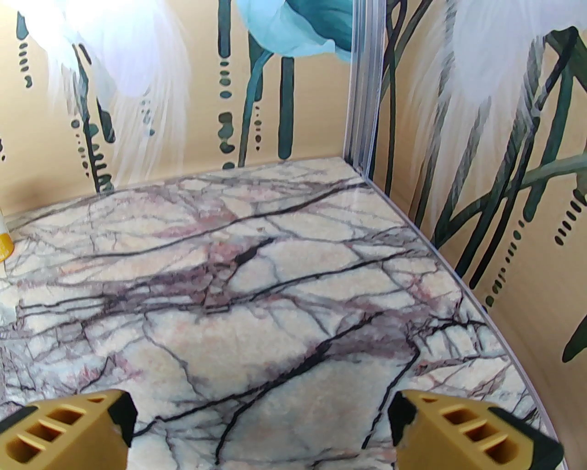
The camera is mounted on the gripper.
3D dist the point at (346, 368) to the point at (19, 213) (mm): 487
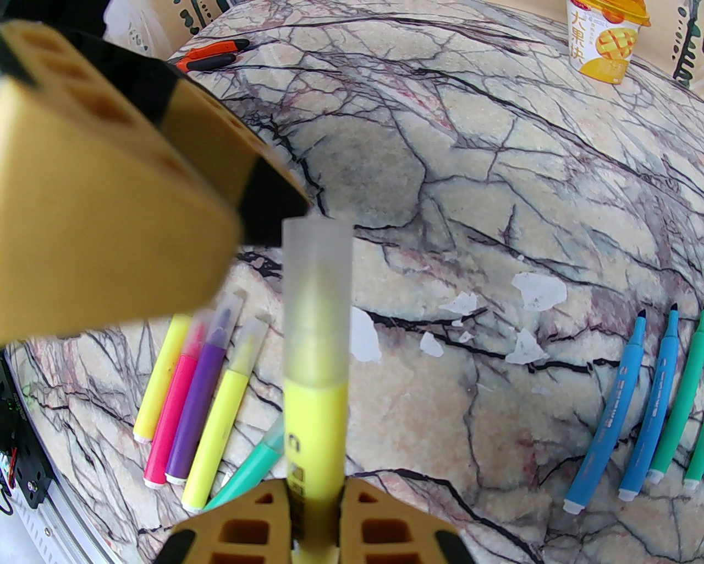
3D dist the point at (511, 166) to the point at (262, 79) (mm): 275
